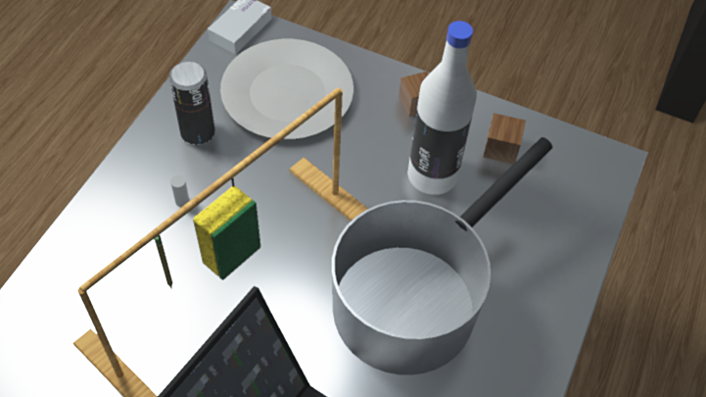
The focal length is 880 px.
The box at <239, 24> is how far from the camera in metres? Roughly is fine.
Approximately 1.5m.
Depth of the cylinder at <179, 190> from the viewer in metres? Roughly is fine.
Approximately 1.2m.
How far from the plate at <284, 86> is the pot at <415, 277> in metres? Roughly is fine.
Approximately 0.4m.
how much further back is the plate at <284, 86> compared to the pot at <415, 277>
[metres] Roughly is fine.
Approximately 0.2m.
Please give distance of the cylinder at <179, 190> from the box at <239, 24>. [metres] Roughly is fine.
Approximately 0.4m.
